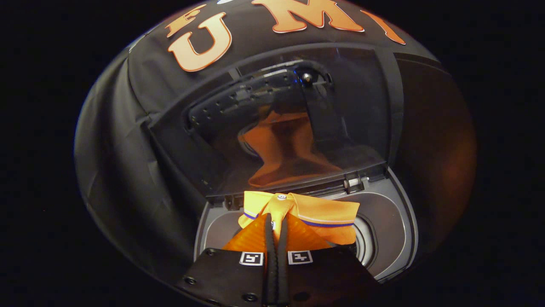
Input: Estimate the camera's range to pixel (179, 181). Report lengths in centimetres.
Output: 59.5 cm
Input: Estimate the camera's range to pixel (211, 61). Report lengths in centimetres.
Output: 36.2 cm
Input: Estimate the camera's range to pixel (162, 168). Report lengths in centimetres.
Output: 49.8 cm
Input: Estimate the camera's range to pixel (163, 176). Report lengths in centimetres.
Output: 49.5 cm
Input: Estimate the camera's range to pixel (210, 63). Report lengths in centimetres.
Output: 37.0 cm
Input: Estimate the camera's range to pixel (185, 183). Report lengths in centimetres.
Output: 62.5 cm
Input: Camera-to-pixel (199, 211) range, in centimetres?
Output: 68.1 cm
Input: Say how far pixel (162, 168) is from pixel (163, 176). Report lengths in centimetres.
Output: 4.4 cm
